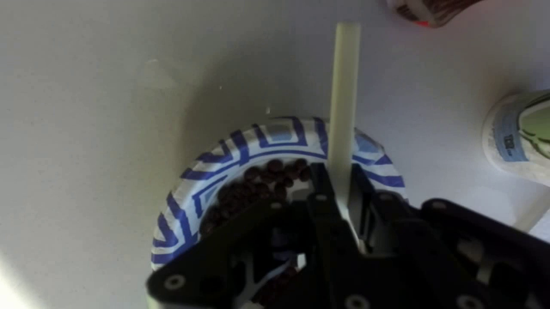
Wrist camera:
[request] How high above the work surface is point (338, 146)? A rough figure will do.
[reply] 5 centimeters
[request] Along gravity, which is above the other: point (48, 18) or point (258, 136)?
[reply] Point (258, 136)
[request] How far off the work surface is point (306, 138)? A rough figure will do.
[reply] 4 centimeters
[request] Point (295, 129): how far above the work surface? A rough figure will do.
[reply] 4 centimeters
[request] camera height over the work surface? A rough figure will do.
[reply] 19 centimeters
